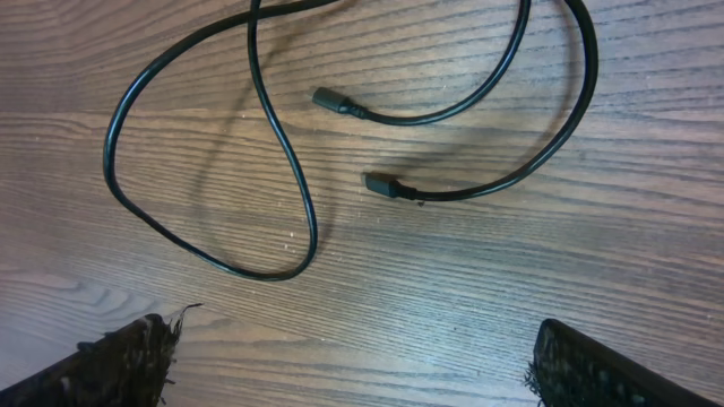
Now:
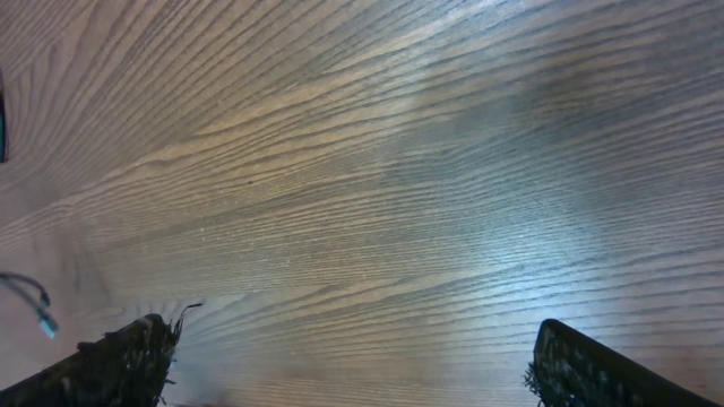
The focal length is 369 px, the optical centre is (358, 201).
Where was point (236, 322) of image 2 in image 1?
[263, 367]
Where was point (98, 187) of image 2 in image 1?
[154, 120]
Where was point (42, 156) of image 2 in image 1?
[85, 49]
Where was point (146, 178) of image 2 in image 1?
[246, 137]
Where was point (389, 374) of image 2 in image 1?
out of view
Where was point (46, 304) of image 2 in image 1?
out of view
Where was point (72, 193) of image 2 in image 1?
[103, 114]
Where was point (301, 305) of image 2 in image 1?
[388, 382]
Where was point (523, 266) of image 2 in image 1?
out of view
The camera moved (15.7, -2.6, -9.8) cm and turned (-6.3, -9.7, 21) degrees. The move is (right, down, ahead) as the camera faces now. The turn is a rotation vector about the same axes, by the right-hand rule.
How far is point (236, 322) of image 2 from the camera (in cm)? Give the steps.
In image 1: (263, 367)
Lens distortion: small
Corrected for the turn = (263, 367) rotated by (6.3, 9.7, -21) degrees = (383, 329)
Disparity in x = 383 - 236 = 147 px
Pixels from centre = 383 - 358 = 25 px
Depth = (focal length · move right - pixels from centre · move ahead) / disparity = (369 · 15.7 - 25 · (-9.8)) / 147 = (5793.3 - (-245)) / 147 = 6038.3 / 147 = 41.1 cm
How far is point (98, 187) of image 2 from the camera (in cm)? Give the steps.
In image 1: (154, 120)
Lens distortion: small
Corrected for the turn = (154, 120) rotated by (6.3, 9.7, -21) degrees = (204, 149)
Disparity in x = 204 - 98 = 106 px
Pixels from centre = 204 - 358 = -154 px
Depth = (focal length · move right - pixels from centre · move ahead) / disparity = (369 · 15.7 - (-154) · (-9.8)) / 106 = (5793.3 - 1509.2) / 106 = 4284.1 / 106 = 40.4 cm
